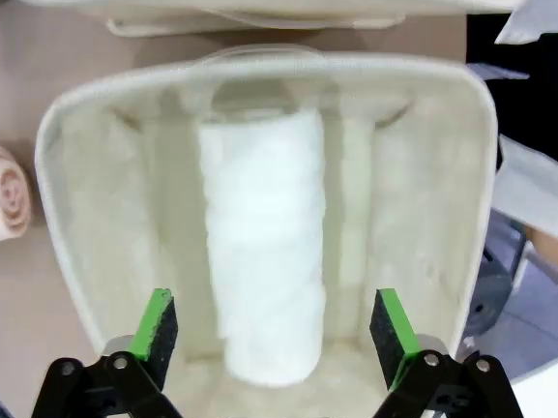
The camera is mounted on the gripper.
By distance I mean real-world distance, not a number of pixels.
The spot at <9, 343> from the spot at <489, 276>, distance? roughly 1.151 m
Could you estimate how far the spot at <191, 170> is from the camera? 0.253 m or so.
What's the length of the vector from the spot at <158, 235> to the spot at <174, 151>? About 0.068 m.
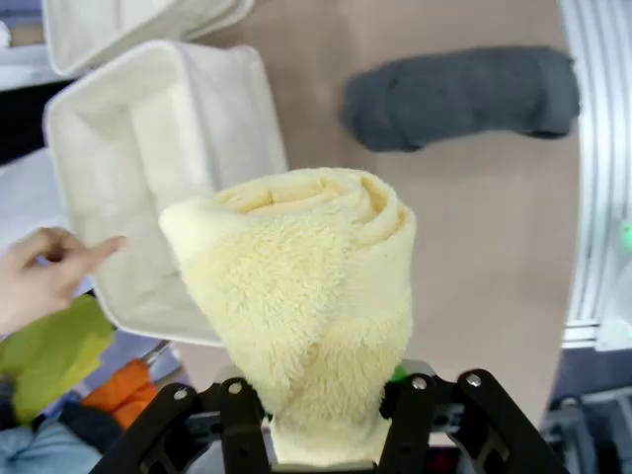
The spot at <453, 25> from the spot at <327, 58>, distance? roughly 0.131 m
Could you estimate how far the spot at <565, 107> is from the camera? 0.217 m or so.
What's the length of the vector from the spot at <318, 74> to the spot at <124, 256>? About 0.321 m.
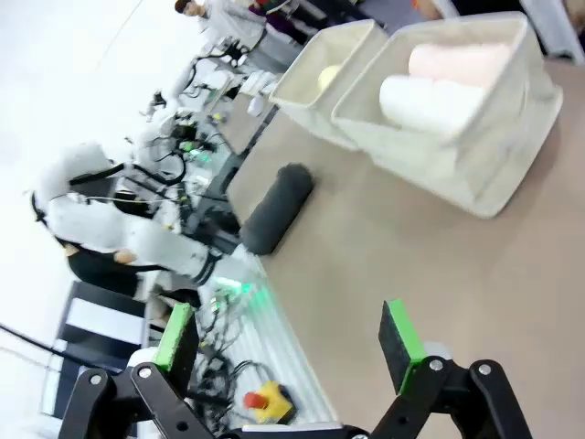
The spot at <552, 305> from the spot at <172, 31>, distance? roughly 4.546 m
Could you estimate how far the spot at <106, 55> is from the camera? 3.313 m or so.
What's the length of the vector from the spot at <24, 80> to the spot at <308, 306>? About 4.637 m.
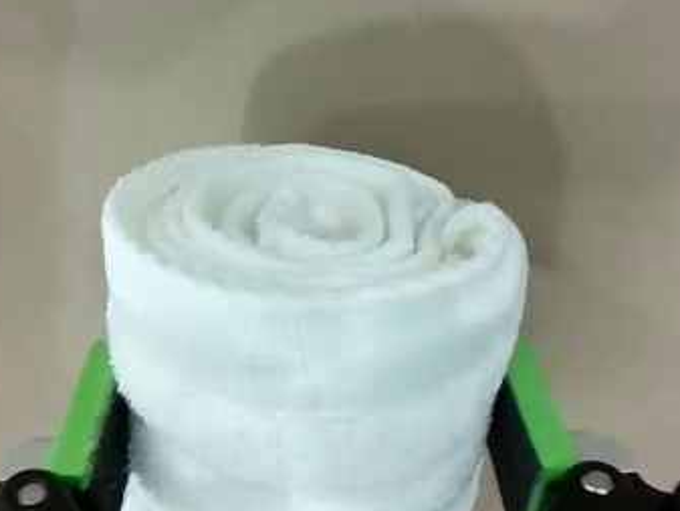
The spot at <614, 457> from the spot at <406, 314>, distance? roughly 0.043 m
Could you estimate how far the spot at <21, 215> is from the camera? 0.200 m or so.
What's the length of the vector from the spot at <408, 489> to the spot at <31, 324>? About 0.149 m.
